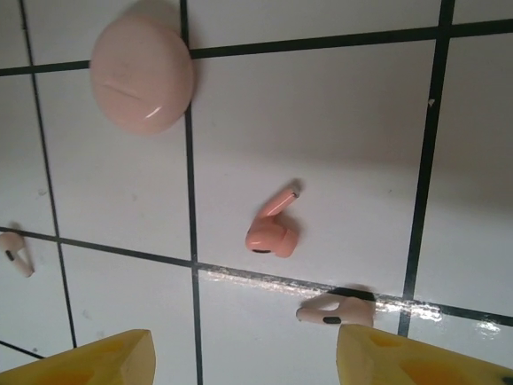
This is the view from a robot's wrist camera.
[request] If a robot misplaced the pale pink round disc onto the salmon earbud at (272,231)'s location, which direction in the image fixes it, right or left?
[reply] Left
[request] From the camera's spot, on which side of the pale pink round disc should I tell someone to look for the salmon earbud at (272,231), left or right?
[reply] Right
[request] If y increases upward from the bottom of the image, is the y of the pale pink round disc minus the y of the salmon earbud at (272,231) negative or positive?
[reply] Positive
